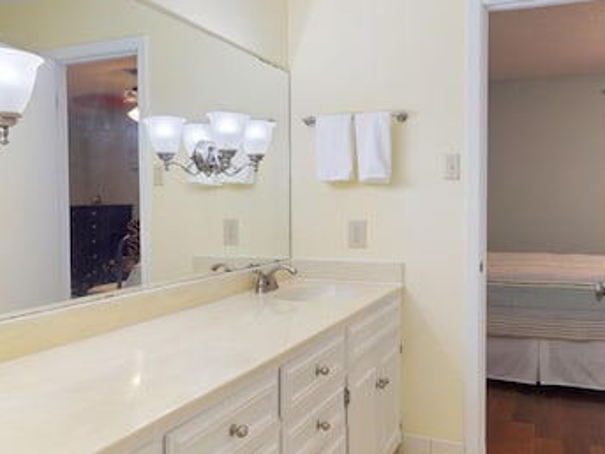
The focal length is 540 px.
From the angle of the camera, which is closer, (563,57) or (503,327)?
(503,327)

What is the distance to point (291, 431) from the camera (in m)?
1.49

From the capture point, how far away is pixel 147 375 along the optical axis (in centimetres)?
125

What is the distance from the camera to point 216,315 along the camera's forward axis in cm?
191

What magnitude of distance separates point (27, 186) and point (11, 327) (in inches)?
15.0

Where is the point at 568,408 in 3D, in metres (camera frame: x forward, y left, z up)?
(2.98, -1.51, -1.03)

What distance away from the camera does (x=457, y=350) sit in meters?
2.41

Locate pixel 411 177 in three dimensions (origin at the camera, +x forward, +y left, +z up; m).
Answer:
(2.46, -0.51, 0.23)

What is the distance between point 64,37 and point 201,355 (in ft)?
3.27

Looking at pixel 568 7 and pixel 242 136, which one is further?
pixel 568 7

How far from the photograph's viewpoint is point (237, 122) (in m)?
2.35

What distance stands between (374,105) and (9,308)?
1.73m

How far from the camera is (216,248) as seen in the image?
2288mm

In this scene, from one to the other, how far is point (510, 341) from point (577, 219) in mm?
2927

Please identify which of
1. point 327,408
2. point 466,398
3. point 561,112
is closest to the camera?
point 327,408

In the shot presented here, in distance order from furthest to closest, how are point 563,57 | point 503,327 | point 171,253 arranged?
point 563,57, point 503,327, point 171,253

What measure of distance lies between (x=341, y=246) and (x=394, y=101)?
73cm

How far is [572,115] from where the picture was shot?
217 inches

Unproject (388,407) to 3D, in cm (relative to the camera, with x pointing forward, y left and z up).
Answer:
(230, -38, -77)

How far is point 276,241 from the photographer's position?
2.65 metres

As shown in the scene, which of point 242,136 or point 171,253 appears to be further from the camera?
point 242,136

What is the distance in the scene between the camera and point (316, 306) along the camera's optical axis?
6.63ft

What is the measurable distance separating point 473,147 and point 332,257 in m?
0.85
